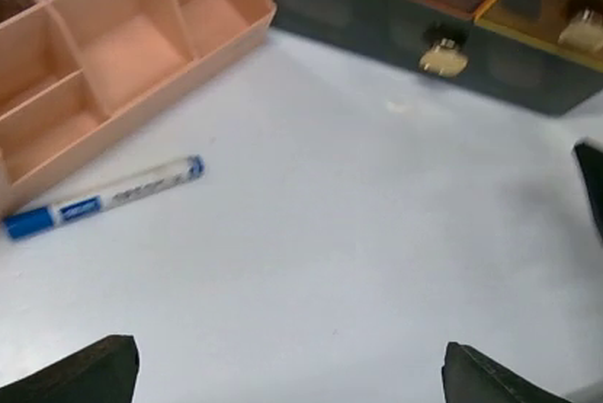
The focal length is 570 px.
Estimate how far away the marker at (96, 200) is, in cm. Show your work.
True size ~ 14.2 cm
Opposite edges: (6, 231), (203, 164)
Size in the image = sqrt((203 - 6)**2 + (231 - 164)**2) = 208 px
Distance = focal length * true size / size in the image = 570 * 14.2 / 208 = 38.9 cm
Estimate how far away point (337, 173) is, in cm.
48.3
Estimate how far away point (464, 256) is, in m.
0.512
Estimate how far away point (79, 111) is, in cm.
39.5
